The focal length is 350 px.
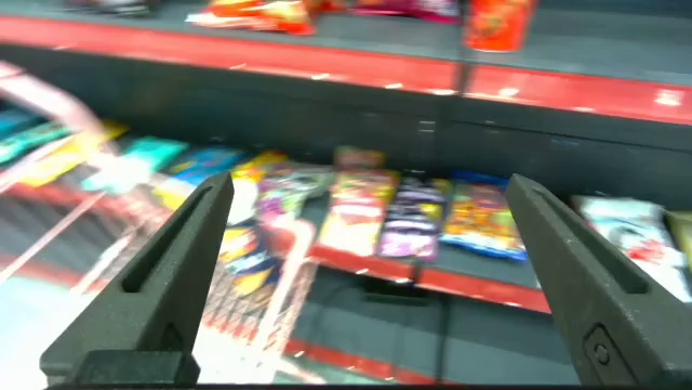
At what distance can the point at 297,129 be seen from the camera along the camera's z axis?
2.991 ft

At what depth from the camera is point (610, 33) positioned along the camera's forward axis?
514 millimetres

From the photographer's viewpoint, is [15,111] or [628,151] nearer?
[628,151]

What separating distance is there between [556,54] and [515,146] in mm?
391

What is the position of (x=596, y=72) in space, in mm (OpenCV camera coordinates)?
(274, -148, 391)

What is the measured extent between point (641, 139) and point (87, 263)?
1641mm

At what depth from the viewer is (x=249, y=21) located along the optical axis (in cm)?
49.4

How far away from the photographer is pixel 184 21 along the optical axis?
0.555 metres

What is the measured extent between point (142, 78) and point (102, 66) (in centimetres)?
11.1

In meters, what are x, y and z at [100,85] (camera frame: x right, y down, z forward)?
(-0.709, -0.334, 0.966)

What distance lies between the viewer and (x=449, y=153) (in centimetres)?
85.1

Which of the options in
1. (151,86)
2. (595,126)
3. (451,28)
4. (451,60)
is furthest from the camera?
(151,86)

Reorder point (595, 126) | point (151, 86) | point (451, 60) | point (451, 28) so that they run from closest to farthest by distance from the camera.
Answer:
point (451, 60) → point (451, 28) → point (595, 126) → point (151, 86)

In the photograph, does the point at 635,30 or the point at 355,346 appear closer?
the point at 635,30

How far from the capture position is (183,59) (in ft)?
1.662

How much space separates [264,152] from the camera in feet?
3.171

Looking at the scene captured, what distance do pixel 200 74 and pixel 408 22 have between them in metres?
0.563

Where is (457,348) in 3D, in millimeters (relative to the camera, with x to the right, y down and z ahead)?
(299, 406, 985)

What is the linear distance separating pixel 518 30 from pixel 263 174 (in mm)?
635

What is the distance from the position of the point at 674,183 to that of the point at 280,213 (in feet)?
2.861

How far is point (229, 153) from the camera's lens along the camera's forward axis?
950 millimetres

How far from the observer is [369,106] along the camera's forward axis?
81.7 cm

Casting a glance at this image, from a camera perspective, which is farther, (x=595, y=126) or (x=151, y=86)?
(x=151, y=86)
